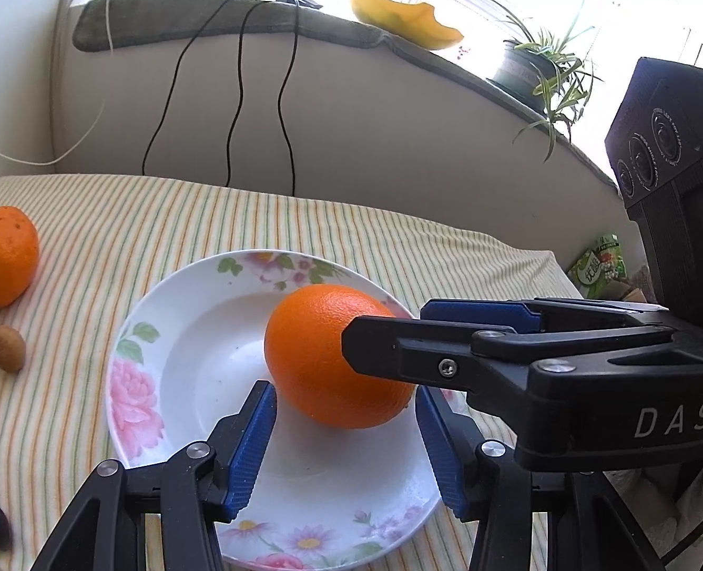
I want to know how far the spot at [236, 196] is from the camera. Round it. About 28 cm.
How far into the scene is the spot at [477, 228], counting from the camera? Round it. 60 cm, roughly.
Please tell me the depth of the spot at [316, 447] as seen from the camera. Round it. Roughly 15 cm from the viewpoint.
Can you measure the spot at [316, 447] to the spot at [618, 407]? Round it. approx 14 cm
